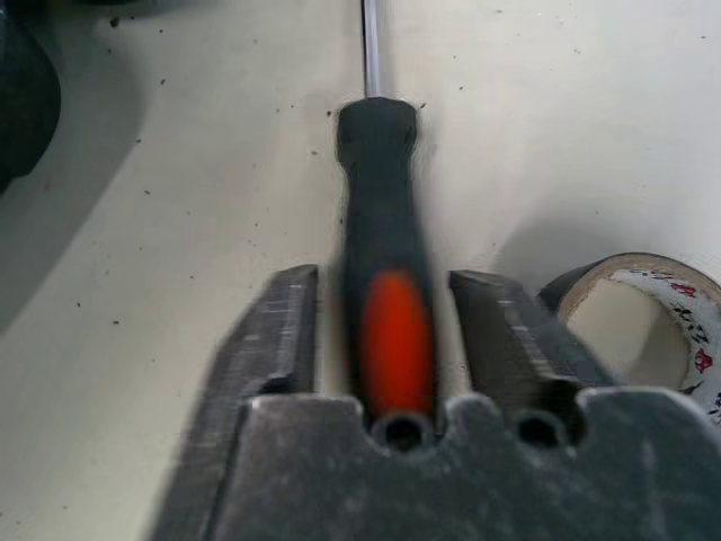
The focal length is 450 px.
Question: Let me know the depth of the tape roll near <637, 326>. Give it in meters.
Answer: 0.114

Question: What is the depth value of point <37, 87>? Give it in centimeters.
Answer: 11.9

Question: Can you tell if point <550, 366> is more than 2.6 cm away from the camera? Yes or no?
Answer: Yes

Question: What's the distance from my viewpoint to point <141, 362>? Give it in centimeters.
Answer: 11.0

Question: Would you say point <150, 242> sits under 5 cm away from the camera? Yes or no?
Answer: No

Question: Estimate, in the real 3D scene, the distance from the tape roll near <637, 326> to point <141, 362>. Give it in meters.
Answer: 0.127

